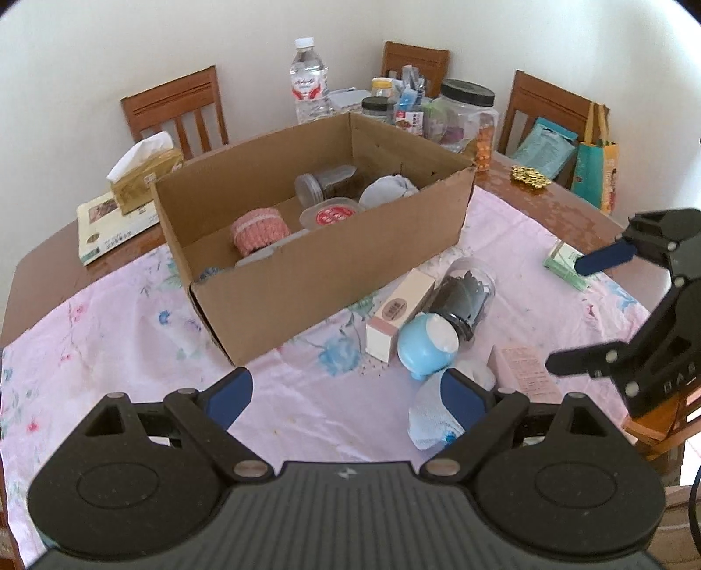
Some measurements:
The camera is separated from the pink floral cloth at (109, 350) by 28.1 cm.
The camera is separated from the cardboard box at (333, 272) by 26.5 cm.
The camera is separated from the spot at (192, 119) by 104.7 cm.
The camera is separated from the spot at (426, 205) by 28.1 cm.
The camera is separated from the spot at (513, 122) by 98.0 cm.
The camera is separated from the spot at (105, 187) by 98.7 cm.
